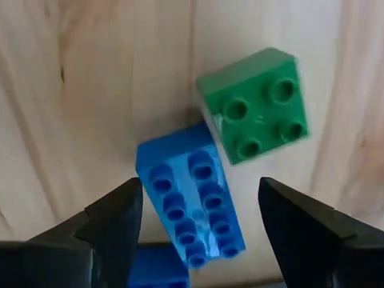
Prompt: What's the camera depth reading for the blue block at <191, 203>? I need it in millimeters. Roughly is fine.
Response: 107 mm.

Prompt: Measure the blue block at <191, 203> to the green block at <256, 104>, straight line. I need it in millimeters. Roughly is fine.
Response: 47 mm.

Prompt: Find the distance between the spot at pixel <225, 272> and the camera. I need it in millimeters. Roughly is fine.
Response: 164 mm.

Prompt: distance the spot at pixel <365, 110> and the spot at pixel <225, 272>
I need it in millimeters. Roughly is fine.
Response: 119 mm.

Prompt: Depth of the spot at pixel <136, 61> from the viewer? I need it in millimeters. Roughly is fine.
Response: 94 mm.

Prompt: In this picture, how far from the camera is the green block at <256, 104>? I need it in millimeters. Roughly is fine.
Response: 87 mm.

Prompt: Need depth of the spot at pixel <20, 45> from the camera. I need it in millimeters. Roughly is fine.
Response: 86 mm.

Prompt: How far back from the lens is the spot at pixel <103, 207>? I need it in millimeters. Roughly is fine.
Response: 76 mm.

